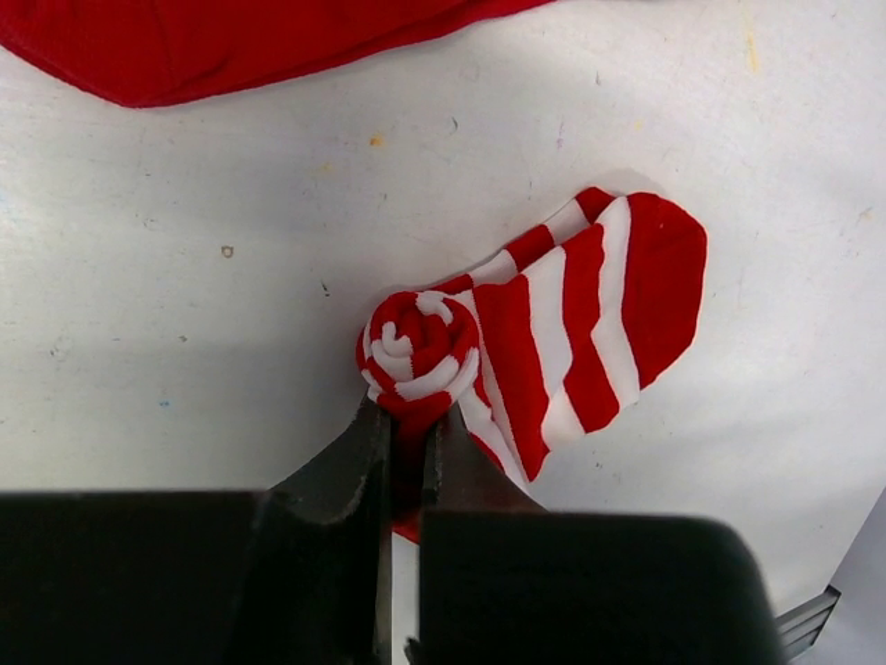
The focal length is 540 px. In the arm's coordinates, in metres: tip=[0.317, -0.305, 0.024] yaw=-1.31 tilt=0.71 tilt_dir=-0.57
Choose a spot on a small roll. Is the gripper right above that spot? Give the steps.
Small roll: at (418, 353)
Spot straight below the gripper: (394, 378)
Offset right in the picture ≈ -0.008 m (measured in the arm's xy plane; from this camera angle, the point appears right of the landing spot)
Offset up in the picture ≈ 0.022 m
Picture right, in the arm's axes = (cos(yaw), sin(yaw)) = (cos(-1.31), sin(-1.31)) = (0.258, -0.966)
Picture up, in the arm's axes = (-sin(yaw), cos(yaw)) = (0.966, 0.258)
Move = offset right × picture right + offset up × picture up = -0.008 × (0.258, -0.966) + 0.022 × (0.966, 0.258) = (0.019, 0.013) m
Goal = tip + move = (0.317, -0.305) + (0.019, 0.013) = (0.336, -0.292) m
Length of the move = √(0.019² + 0.013²) = 0.023 m
Lined up (within 0.02 m)? 0.023 ≥ 0.02, so no
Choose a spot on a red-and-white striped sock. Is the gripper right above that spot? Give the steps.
Red-and-white striped sock: at (583, 313)
Spot straight below the gripper: (394, 378)
Offset right in the picture ≈ 0.058 m
Offset up in the picture ≈ 0.013 m
Picture right, in the arm's axes = (cos(yaw), sin(yaw)) = (cos(-1.31), sin(-1.31)) = (0.258, -0.966)
Picture up, in the arm's axes = (-sin(yaw), cos(yaw)) = (0.966, 0.258)
Move = offset right × picture right + offset up × picture up = 0.058 × (0.258, -0.966) + 0.013 × (0.966, 0.258) = (0.028, -0.053) m
Goal = tip + move = (0.317, -0.305) + (0.028, -0.053) = (0.345, -0.358) m
Length of the move = √(0.028² + (-0.053)²) = 0.060 m
Lined up (within 0.02 m)? 0.060 ≥ 0.02, so no
